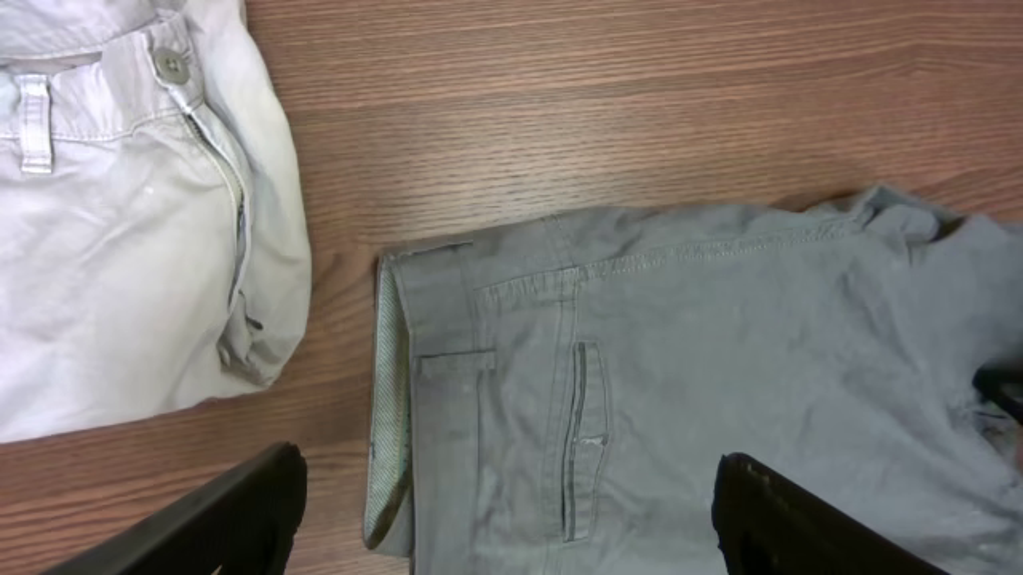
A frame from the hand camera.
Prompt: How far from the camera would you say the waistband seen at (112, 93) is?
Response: about 10.5 inches

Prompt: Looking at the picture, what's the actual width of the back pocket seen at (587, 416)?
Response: about 1.1 inches

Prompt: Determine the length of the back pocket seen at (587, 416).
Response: about 5.3 inches

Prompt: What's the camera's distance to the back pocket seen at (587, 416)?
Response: about 13.9 inches

